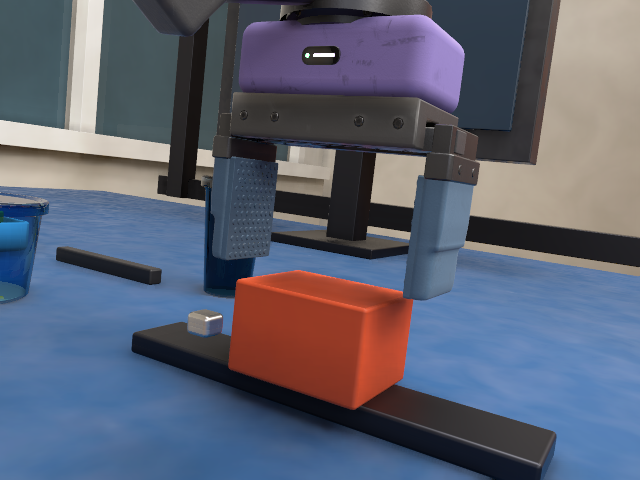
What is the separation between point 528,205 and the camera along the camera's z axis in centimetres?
343.5

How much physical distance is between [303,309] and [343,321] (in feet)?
0.067

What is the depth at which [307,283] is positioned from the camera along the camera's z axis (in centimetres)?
28.4

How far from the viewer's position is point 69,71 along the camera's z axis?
2.320 meters

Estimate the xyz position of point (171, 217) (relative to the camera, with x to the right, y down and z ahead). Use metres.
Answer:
(-0.289, -0.044, 1.129)

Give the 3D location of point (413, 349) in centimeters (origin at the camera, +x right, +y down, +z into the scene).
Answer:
(6.4, 7.5, 39.6)

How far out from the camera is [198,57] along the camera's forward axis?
1.742 m

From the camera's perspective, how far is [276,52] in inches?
10.30

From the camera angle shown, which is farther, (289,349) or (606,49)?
(606,49)

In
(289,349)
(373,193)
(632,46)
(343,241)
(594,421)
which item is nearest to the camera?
(289,349)

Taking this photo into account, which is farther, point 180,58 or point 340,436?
point 180,58

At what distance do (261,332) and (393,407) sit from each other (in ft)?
0.225

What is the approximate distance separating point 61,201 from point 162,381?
3.408 feet

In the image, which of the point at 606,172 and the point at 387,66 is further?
the point at 606,172

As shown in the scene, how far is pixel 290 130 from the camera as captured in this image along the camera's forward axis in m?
0.260

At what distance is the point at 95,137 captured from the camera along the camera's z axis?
88.51 inches

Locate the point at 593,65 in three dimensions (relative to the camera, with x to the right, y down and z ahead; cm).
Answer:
(152.6, -97.3, 323.3)

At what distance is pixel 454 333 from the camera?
45.4cm

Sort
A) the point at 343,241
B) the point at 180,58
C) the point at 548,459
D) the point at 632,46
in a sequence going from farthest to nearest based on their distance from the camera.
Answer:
the point at 632,46 → the point at 180,58 → the point at 343,241 → the point at 548,459

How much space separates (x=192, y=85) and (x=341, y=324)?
5.316 ft

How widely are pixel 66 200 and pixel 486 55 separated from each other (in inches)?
35.77

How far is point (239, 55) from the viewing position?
101.2cm

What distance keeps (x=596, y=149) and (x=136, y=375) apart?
134.72 inches
